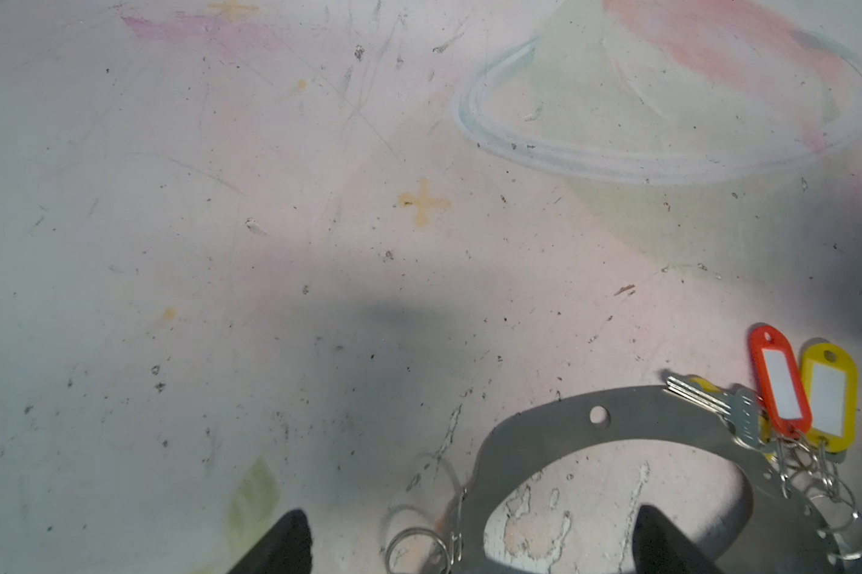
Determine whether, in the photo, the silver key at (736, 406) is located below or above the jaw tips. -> Above.
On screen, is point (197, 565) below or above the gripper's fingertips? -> Below.
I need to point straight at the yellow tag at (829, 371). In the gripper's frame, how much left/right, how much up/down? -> Right: 17.8 cm, down: 3.3 cm.
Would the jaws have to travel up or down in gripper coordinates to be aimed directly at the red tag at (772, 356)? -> Down.
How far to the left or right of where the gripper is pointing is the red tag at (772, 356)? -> Right: 14.8 cm.
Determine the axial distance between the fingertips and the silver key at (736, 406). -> 8.2 cm.
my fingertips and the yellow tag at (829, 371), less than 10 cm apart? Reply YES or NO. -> NO.
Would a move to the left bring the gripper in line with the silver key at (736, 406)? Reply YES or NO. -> NO.
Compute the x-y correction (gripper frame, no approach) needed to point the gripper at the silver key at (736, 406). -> Right: 12.5 cm, down: 4.0 cm.
